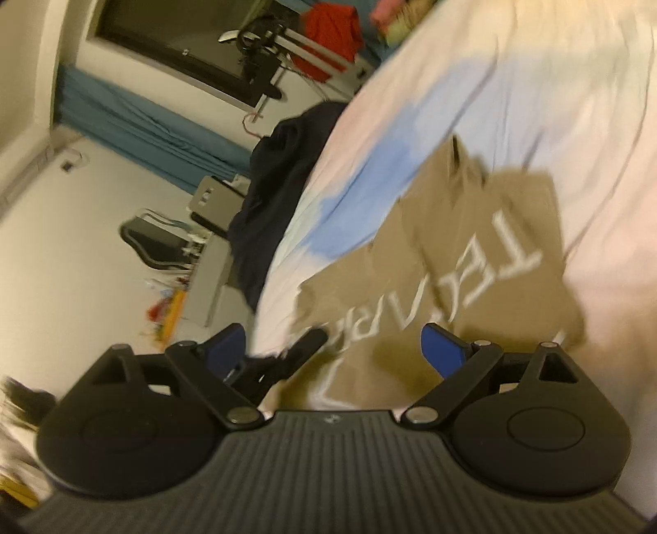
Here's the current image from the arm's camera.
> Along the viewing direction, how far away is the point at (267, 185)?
67.1 centimetres
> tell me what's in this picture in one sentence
a gripper with blue pads is held over a bed with a pastel cover, where a tan piece of fabric with white lettering lies, and there are chairs, blue curtains and a window in the room behind.
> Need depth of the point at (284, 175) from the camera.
67.3 centimetres
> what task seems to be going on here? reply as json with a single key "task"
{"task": "handling a tan piece of fabric with white lettering on a bed, possibly folding it or picking it up"}
